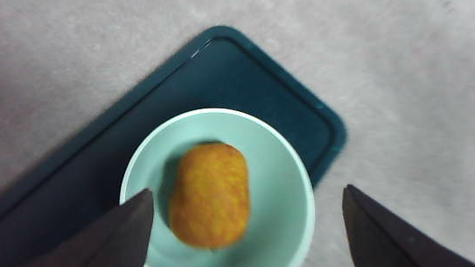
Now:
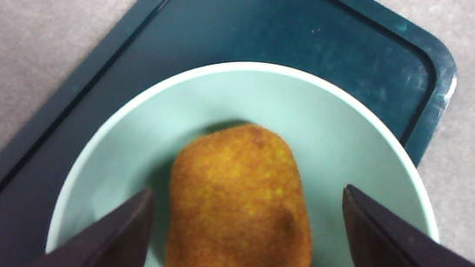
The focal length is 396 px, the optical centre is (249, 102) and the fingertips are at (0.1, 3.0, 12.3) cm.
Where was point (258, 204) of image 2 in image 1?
[226, 182]
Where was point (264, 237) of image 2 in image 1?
[226, 199]
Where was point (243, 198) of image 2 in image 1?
[218, 178]
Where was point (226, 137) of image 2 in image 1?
[213, 148]
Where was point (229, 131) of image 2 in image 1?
[215, 145]
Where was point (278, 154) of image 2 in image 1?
[239, 161]
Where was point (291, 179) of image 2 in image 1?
[244, 174]
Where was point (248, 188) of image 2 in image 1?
[222, 174]
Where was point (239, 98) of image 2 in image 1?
[220, 128]
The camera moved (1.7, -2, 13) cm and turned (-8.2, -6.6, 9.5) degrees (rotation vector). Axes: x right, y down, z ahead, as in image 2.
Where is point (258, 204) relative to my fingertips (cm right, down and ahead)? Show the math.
Match in image 1: (226, 182)
Lens distortion: small
Without the rotation = (226, 182) rotated by (8.2, 6.6, -9.5) degrees = (280, 123)
Parallax in y = 123 − 204 = -81 px
Pixels from centre = 123 − 102 = 21 px
Depth = (focal length × move down − pixels from centre × move ahead) ÷ parallax = (396 × (-2) − 21 × 13) ÷ (-81) = (-792 − 273) ÷ (-81) = -1065 ÷ (-81) = 13.1 cm
Right of the camera = (x − centre x) × depth ÷ focal length = (258 − 249) × 13.1 ÷ 396 = 0.3 cm
Down from the camera = (y − centre y) × depth ÷ focal length = (204 − 102) × 13.1 ÷ 396 = 3.4 cm
Offset = (right, down, depth) − fingertips = (0.3, 3.4, 13.1) − (0.1, 3.0, 12.3) = (0.2, 0.4, 0.8) cm
Would the fingertips close on that exact spot? maybe
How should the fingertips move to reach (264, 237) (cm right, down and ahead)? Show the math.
Match in image 1: (226, 199)
Lens distortion: small
Without the rotation = (226, 199) rotated by (8.2, 6.6, -9.5) degrees = (283, 140)
Parallax in y = 140 − 237 = -97 px
Pixels from centre = 140 − 102 = 38 px
Depth = (focal length × move down − pixels from centre × move ahead) ÷ parallax = (396 × (-2) − 38 × 13) ÷ (-97) = (-792 − 494) ÷ (-97) = -1286 ÷ (-97) = 13.3 cm
Right of the camera = (x − centre x) × depth ÷ focal length = (264 − 249) × 13.3 ÷ 396 = 0.5 cm
Down from the camera = (y − centre y) × depth ÷ focal length = (237 − 102) × 13.3 ÷ 396 = 4.5 cm
Offset = (right, down, depth) − fingertips = (0.5, 4.5, 13.3) − (0.1, 3.0, 12.3) = (0.4, 1.5, 1.0) cm
Would the fingertips close on that exact spot? maybe
